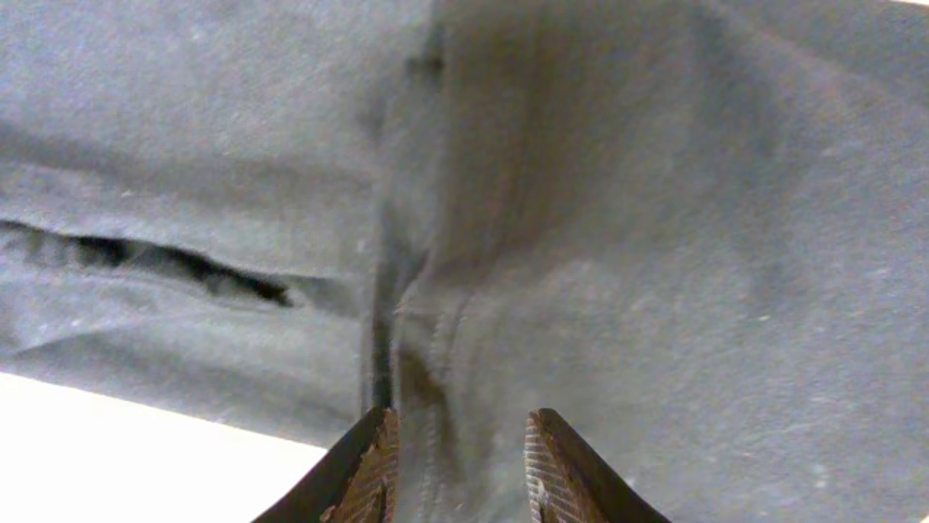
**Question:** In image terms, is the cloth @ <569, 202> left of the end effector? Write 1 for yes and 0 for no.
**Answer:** 0

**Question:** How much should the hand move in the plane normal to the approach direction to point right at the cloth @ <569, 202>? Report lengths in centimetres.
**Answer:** It's 3.4 centimetres to the right and 2.6 centimetres up in the gripper's frame.

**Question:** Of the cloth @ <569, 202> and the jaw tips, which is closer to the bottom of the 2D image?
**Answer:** The jaw tips are closer to the bottom edge than the cloth @ <569, 202>.

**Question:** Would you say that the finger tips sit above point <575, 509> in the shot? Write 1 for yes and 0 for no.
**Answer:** 1.

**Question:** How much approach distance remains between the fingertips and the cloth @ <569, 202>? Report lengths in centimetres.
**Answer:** About 6.9 centimetres, forward only.

